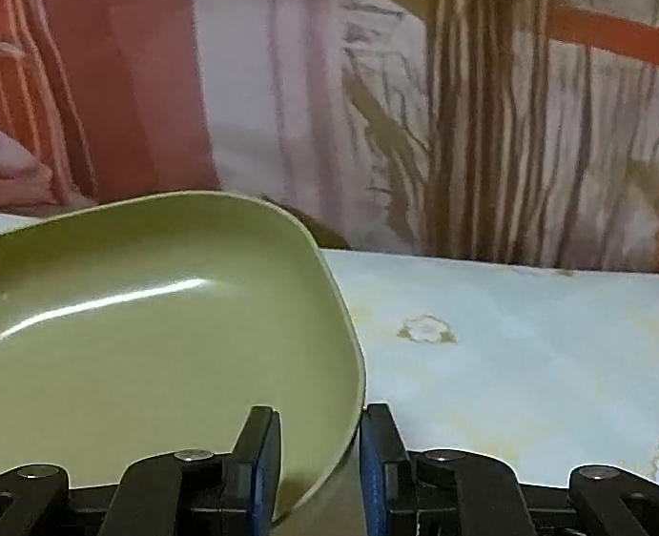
how far is it point x=563, y=52 to point x=591, y=110
(1) 5.7cm (2) 3.5cm
2
Out of point x=591, y=110 and point x=68, y=45, which one is the farther away?
(1) point x=591, y=110 (2) point x=68, y=45
2
From this vantage point, how far off is point x=515, y=389?
(1) 15.4cm (2) 30.0cm
2
distance from camera to point x=216, y=238?
(1) 21.6cm (2) 4.7cm (3) 10.1cm
1
Find the distance between point x=563, y=52 and the camera.
(1) 19.1cm (2) 34.5cm
2
